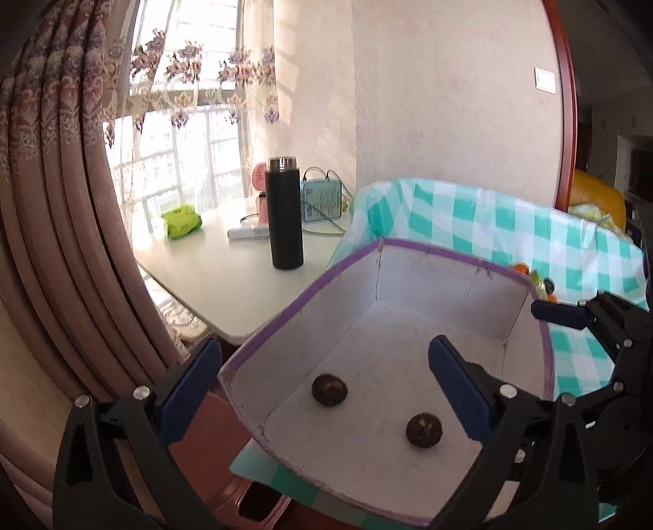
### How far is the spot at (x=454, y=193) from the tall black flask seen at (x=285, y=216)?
roughly 0.424m

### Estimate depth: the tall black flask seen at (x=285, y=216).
roughly 0.453m

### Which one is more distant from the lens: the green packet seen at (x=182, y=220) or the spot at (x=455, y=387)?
the green packet seen at (x=182, y=220)

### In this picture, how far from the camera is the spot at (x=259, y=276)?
roughly 0.483m

